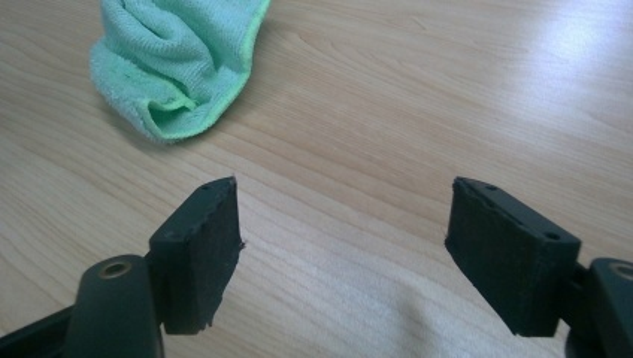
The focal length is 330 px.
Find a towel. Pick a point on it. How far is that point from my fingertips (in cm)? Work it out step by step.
Where the fingertips would meet: pixel (341, 203), depth ≈ 11.2 cm
Towel: pixel (172, 51), depth ≈ 18.7 cm
Ahead = object depth − fingertip depth = 18.7 − 11.2 = 7.5 cm
Right of the fingertips ≈ -9.2 cm
Down from the fingertips ≈ -8.3 cm
Total distance = √(ahead² + right² + down²) = √(7.5² + (-9.2)² + (-8.3)²) = 14.5 cm
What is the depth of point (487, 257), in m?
0.081
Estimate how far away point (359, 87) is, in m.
0.212
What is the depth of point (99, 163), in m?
0.185
